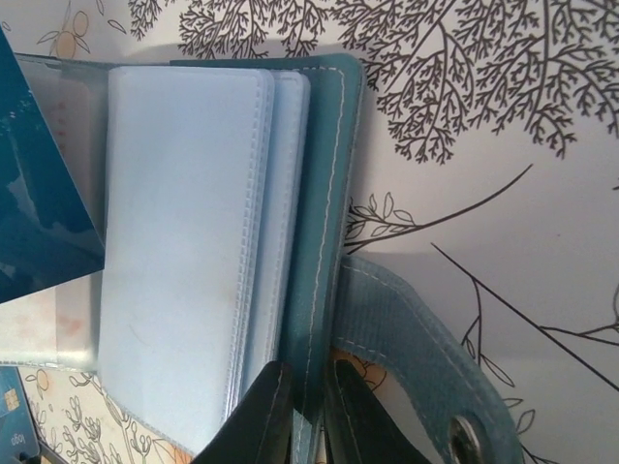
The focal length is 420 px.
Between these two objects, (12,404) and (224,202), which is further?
(12,404)

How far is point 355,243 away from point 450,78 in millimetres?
38

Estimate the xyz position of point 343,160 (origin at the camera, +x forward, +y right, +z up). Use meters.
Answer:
(0.087, 0.007, 0.015)

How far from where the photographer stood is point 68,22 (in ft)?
0.458

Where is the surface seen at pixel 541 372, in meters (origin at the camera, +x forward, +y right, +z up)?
(0.075, 0.042, -0.026)

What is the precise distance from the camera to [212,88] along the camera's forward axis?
92 mm

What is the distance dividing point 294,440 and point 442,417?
0.124 ft

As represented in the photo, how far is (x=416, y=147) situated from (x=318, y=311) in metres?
0.040

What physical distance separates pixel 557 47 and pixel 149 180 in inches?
3.61

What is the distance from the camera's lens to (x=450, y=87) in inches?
3.13

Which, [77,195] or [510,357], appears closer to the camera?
[510,357]

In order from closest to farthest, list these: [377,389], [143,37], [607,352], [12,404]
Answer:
[607,352] → [377,389] → [143,37] → [12,404]

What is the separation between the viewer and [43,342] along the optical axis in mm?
134

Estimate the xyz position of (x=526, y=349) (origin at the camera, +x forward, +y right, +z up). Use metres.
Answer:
(0.076, 0.040, -0.022)

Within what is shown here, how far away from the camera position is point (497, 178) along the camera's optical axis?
7.6 centimetres

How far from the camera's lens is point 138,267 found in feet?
0.368

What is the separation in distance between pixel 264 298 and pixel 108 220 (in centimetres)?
5.6

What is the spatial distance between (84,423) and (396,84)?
6.37 inches

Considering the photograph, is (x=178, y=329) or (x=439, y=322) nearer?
(x=439, y=322)

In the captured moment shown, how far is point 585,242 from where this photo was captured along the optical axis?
7.0 cm

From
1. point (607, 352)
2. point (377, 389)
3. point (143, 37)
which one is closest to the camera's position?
point (607, 352)

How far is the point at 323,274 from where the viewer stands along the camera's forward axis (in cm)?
9.0

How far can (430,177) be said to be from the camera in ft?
0.271
